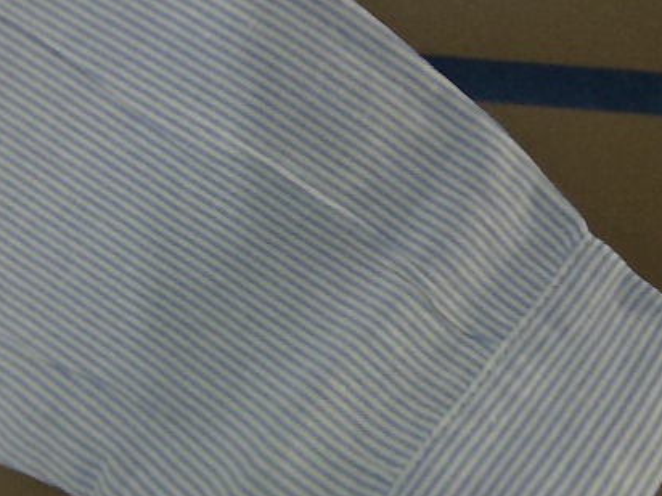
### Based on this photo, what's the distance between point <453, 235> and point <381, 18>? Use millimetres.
Approximately 54 mm.

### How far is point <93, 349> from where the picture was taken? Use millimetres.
Roughly 181 mm.

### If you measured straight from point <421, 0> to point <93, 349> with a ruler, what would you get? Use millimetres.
About 114 mm, straight-line.

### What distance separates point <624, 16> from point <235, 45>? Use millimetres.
My estimate is 91 mm.

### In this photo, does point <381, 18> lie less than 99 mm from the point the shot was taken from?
No.

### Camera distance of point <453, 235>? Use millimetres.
That's 173 mm.

